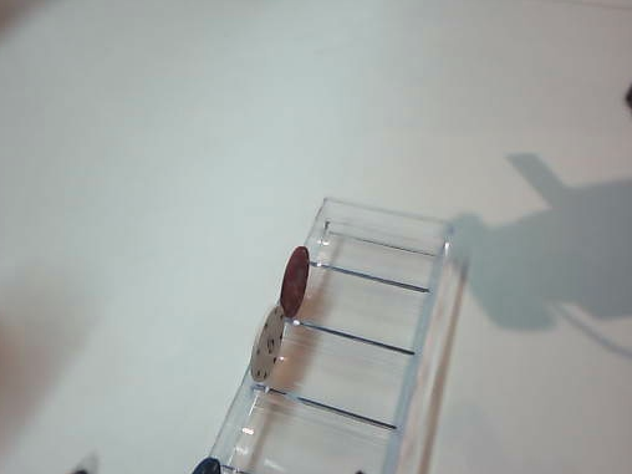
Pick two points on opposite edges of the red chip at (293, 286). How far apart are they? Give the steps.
Real size ≈ 3.7 cm
Opposite edges: (288, 316), (300, 247)
Apparent size = √((300 - 288)² + (316 - 247)²) = 70 px
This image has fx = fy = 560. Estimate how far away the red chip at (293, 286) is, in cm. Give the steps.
Depth = focal length × real size / apparent size = 560 × 3.7 / 70 = 29.6 cm
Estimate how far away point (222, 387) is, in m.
0.28
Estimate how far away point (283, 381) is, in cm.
28.2
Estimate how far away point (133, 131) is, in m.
0.43
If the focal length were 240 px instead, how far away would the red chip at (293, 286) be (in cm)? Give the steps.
Depth = focal length × real size / apparent size = 240 × 3.7 / 70 = 12.7 cm
